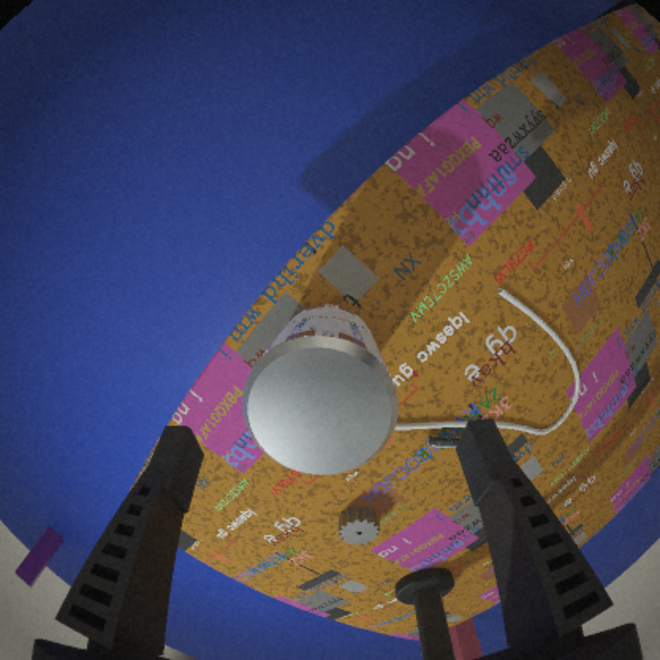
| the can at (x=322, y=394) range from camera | 127 millimeters |
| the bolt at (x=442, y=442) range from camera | 241 millimeters |
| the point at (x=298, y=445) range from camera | 133 millimeters |
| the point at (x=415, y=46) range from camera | 674 millimeters |
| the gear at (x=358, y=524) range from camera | 252 millimeters |
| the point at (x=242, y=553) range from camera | 298 millimeters |
